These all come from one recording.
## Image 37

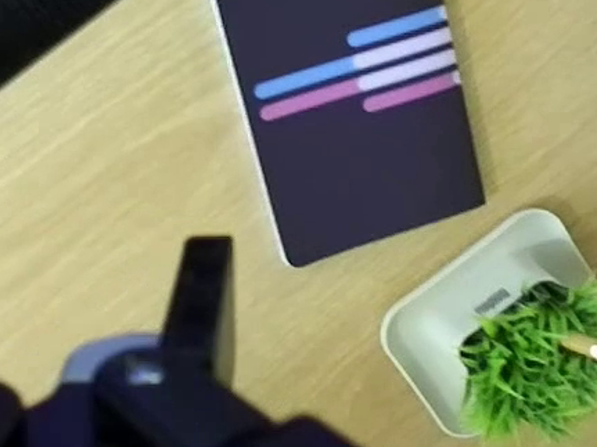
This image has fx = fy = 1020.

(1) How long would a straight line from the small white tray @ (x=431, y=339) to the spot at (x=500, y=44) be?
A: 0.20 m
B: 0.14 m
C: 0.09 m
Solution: A
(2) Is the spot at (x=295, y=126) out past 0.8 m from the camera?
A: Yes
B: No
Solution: B
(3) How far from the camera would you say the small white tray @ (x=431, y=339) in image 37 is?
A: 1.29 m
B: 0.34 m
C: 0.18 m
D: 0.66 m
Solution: D
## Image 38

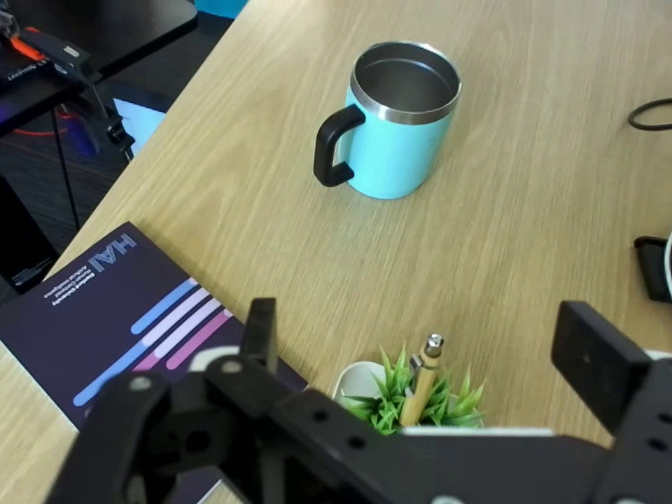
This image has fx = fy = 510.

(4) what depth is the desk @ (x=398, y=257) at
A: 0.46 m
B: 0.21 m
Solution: A
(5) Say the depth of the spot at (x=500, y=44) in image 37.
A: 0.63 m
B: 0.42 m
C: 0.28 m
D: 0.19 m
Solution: A
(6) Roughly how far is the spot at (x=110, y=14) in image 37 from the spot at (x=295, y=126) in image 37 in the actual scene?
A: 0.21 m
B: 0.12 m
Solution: B
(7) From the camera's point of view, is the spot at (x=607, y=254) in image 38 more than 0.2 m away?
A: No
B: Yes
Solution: B
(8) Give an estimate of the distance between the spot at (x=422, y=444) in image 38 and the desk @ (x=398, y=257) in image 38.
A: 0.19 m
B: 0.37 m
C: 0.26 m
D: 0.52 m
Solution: B
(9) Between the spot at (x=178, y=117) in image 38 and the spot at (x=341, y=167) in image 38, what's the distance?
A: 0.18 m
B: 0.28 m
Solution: A
